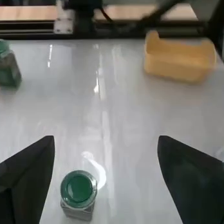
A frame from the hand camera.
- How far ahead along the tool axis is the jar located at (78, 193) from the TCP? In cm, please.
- 9.8 cm
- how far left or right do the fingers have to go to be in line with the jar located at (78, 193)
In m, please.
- 0.024 m left
